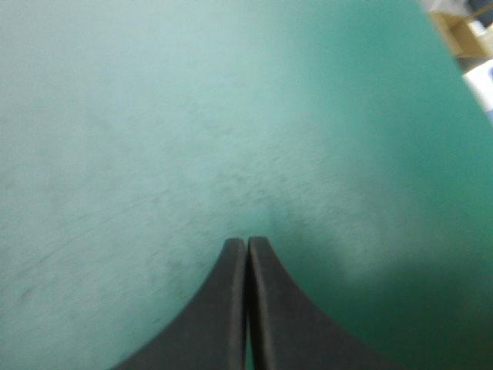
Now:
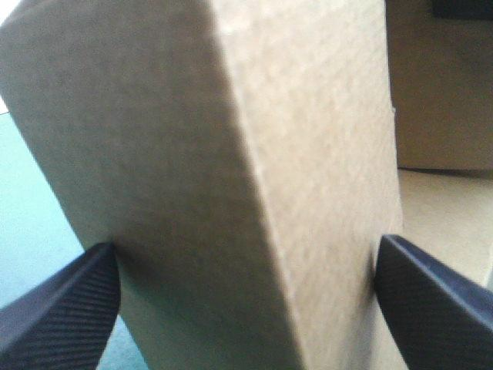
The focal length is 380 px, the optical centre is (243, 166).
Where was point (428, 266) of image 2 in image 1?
on the gripper
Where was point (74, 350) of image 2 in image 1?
on the gripper
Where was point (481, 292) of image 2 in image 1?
on the gripper
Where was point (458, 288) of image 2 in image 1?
on the gripper
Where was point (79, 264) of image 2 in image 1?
on the gripper
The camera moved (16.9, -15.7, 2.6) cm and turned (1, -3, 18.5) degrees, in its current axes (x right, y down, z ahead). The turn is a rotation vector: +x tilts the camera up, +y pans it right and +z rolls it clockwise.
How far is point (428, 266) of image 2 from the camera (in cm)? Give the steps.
Same point in image 1: it moves with the camera, so can't triangulate
Estimated depth ≈ 9.5 cm
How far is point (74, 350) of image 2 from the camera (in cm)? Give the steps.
Same point in image 1: it moves with the camera, so can't triangulate
Estimated depth ≈ 9.2 cm
